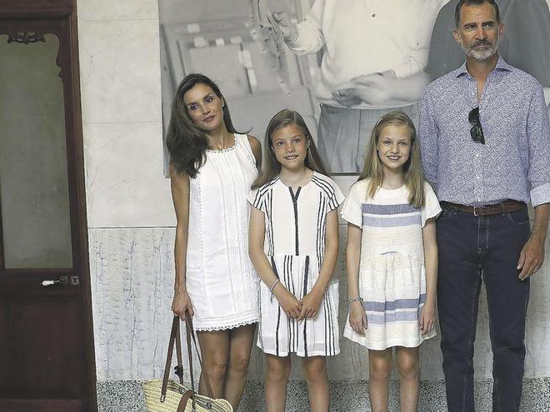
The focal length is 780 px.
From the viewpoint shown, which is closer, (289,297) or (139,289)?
(289,297)

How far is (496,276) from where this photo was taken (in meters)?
2.96

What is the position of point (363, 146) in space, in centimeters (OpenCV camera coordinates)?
(40, -27, 353)

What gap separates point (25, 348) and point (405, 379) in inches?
74.8

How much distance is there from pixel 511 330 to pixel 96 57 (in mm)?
2174

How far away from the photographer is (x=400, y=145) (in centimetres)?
292

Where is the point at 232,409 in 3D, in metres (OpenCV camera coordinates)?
(-0.16, 0.75, 2.86)

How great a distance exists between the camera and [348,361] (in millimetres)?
3645

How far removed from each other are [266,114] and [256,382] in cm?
127

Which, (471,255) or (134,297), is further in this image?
(134,297)

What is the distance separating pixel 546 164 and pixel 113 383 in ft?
7.28

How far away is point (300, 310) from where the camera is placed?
293cm

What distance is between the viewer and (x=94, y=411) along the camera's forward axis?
12.4 ft

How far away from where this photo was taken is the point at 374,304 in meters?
2.96

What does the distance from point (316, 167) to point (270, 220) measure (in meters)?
0.30

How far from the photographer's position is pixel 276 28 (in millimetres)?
3488

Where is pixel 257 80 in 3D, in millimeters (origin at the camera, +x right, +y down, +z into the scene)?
(-77, -570, 3510)

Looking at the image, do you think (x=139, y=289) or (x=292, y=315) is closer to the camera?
(x=292, y=315)

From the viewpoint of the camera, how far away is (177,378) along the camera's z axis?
12.2ft

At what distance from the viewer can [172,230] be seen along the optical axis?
3635 mm

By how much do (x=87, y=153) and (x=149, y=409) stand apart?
1.29 meters
